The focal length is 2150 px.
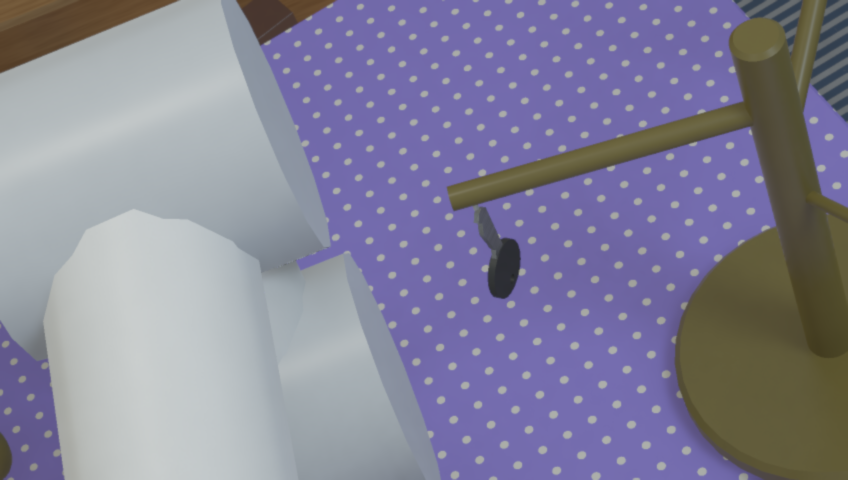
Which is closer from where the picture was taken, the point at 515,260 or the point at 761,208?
the point at 515,260

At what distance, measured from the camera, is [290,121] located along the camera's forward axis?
79.4cm

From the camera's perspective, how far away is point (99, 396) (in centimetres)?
69.2

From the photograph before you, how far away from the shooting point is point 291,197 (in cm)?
71.5

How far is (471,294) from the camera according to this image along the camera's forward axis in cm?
105.6

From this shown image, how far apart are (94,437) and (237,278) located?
0.235 feet

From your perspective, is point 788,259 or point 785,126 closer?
point 785,126

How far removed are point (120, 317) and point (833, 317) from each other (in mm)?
367

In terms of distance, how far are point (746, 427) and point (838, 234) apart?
10.9 centimetres

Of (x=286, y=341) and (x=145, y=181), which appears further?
(x=286, y=341)

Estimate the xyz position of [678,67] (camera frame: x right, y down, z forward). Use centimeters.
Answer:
(13.1, -8.9, 110.3)

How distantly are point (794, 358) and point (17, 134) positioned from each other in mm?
404

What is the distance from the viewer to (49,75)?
28.60 inches

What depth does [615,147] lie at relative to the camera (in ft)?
2.754

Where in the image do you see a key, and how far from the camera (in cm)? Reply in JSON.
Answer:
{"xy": [501, 256], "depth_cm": 88.2}

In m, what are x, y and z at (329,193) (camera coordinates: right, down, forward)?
(-0.049, -0.024, 1.120)

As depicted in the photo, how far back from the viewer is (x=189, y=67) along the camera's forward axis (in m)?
0.710

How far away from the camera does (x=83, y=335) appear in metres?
0.702
